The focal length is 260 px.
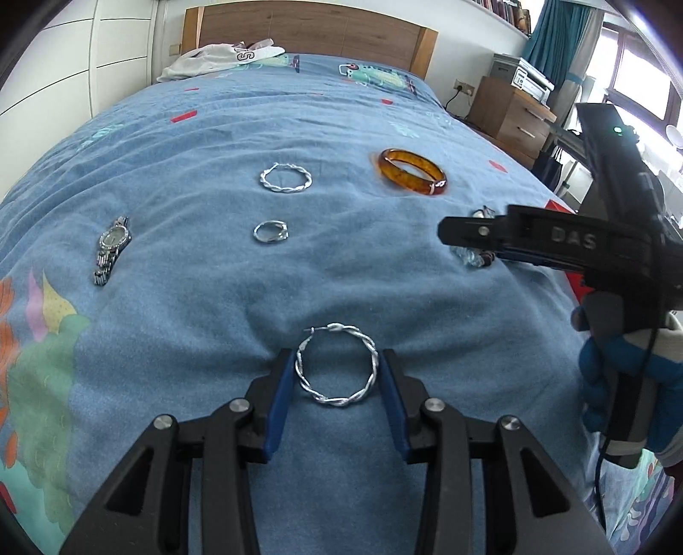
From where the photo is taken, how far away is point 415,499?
78 mm

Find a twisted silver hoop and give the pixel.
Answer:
(338, 366)

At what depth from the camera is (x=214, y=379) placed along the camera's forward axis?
0.309 feet

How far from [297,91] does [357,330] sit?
2.006 feet

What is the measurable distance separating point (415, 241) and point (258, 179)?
0.404 feet

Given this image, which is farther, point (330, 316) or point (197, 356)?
point (330, 316)

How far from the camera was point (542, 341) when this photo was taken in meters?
0.132

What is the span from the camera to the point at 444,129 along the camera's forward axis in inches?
19.70

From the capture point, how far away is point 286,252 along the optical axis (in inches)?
5.60

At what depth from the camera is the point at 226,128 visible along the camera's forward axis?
0.232m

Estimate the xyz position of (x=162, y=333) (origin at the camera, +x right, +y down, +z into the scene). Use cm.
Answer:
(-8.0, 2.1, 9.9)

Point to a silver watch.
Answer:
[109, 248]

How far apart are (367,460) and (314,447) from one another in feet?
0.071

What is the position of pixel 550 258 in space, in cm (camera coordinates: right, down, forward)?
(9.3, -1.3, 8.7)

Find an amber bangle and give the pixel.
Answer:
[413, 171]

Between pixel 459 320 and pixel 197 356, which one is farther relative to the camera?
pixel 459 320

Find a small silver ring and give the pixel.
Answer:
(269, 231)

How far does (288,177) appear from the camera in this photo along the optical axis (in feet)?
0.620

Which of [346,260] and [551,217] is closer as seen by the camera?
[551,217]

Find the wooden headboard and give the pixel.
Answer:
(308,26)

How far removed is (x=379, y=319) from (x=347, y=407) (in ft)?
0.151

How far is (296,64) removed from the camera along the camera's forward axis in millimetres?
870
